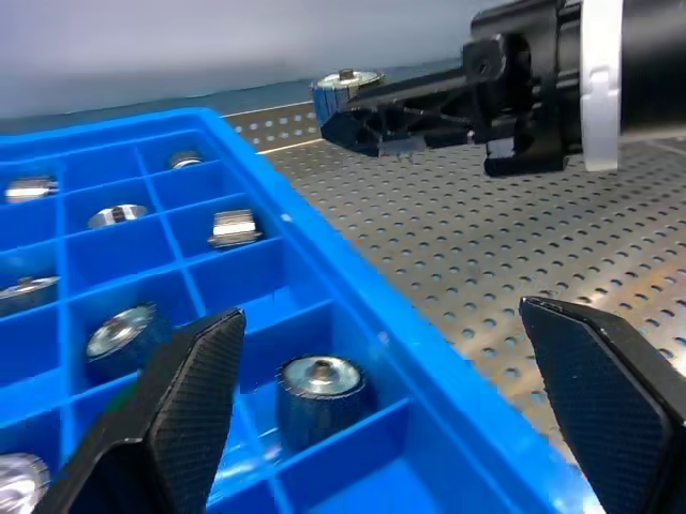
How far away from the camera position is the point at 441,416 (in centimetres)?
12.9

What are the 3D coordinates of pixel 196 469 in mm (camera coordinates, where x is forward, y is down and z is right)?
(73, 37, -26)

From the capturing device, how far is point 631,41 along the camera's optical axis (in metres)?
0.116

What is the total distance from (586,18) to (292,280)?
0.165m

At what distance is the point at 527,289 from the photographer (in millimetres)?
263

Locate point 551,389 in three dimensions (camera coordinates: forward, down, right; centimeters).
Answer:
(9.3, 2.9, 4.5)

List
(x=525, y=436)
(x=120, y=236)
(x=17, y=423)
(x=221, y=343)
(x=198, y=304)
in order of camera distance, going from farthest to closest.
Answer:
(x=120, y=236), (x=198, y=304), (x=17, y=423), (x=525, y=436), (x=221, y=343)

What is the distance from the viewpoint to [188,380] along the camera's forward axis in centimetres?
7.2

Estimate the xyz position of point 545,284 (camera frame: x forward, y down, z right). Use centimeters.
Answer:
(26.7, 1.5, 12.5)

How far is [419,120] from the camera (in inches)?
6.36

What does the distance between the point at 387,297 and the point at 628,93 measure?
0.317 feet

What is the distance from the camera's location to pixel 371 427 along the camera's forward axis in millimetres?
141

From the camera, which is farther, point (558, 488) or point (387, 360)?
point (387, 360)

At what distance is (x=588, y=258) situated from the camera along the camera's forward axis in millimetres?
292

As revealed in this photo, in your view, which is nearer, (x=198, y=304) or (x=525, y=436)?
(x=525, y=436)

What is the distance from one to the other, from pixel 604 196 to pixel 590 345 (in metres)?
0.342

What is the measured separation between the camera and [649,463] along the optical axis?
2.48 inches

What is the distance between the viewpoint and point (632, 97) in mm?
121

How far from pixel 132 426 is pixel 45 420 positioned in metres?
0.111

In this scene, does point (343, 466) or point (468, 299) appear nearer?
point (343, 466)

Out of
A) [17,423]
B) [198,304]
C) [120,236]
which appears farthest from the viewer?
[120,236]

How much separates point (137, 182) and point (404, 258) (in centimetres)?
18.1

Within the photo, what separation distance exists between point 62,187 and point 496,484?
1.008 ft
